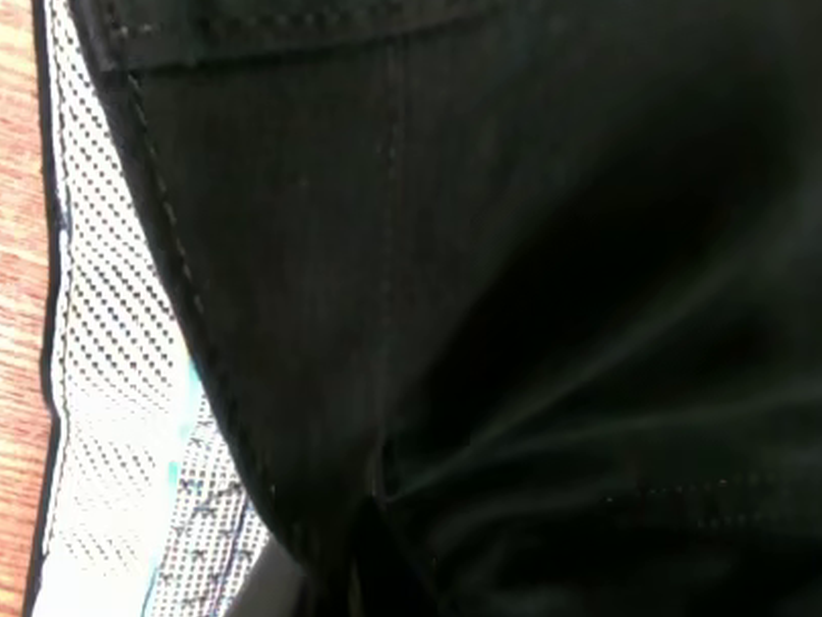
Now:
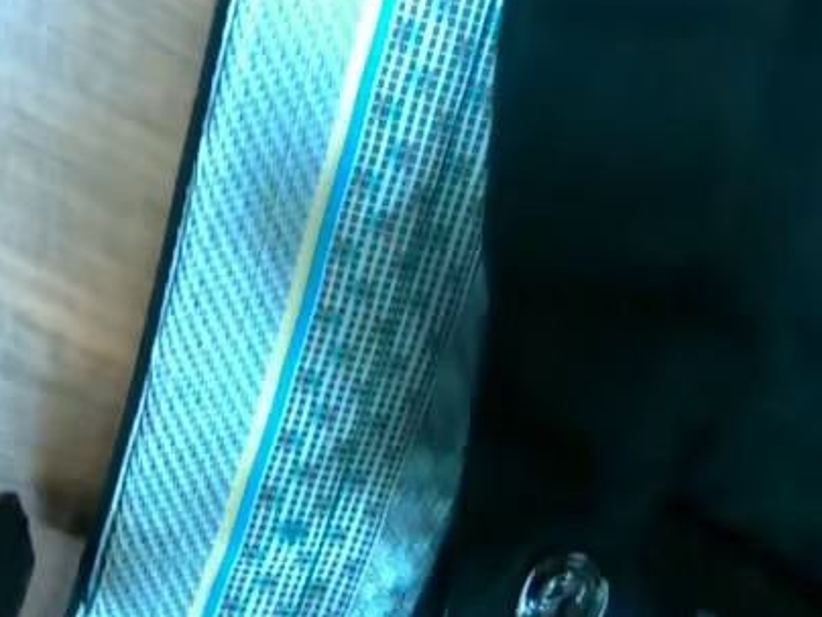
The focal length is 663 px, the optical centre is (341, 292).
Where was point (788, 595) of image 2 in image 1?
on the gripper
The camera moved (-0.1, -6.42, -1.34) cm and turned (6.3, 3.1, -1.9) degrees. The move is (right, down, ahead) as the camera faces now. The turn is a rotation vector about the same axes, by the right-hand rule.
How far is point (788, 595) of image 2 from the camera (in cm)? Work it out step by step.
In image 1: it moves with the camera, so can't triangulate
Depth by eye ≈ 6.6 cm
